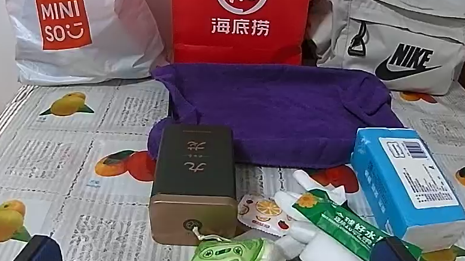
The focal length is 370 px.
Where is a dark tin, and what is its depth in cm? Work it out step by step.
Position in the image: (193, 182)
Edges: (152, 188), (235, 178)
Size in pixels = √((235 − 152)² + (188 − 178)²) = 84 px
Actual size ≈ 7.8 cm
Distance from the camera = focal length × actual size / size in pixels = 370 × 7.8 / 84 = 34.4 cm
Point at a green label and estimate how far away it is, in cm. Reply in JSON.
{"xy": [340, 236], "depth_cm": 29.7}
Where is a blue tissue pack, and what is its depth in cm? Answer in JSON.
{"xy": [405, 182], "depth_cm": 35.6}
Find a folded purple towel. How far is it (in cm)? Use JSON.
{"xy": [277, 113], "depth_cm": 54.6}
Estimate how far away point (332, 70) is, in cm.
61.1
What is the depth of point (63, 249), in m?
0.333
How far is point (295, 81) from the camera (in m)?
0.610
